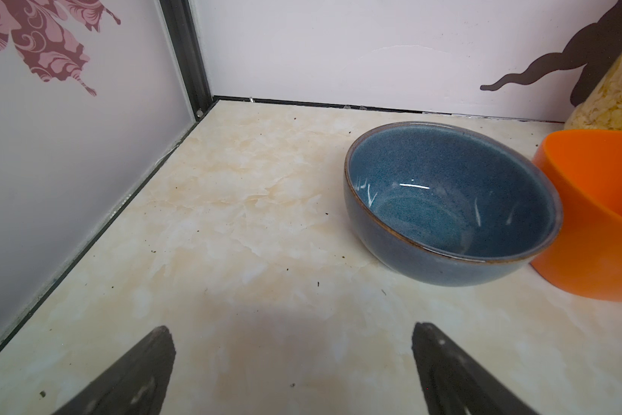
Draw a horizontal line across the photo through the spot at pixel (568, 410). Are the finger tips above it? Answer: Yes.
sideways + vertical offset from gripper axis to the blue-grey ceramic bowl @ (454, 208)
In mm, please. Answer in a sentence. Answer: It's 145 mm to the right and 20 mm down in the gripper's frame.
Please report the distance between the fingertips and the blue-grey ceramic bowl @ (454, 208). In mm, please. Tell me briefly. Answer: That's about 198 mm.
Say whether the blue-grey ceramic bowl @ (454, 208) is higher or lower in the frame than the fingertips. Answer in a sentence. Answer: The blue-grey ceramic bowl @ (454, 208) is higher in the frame.
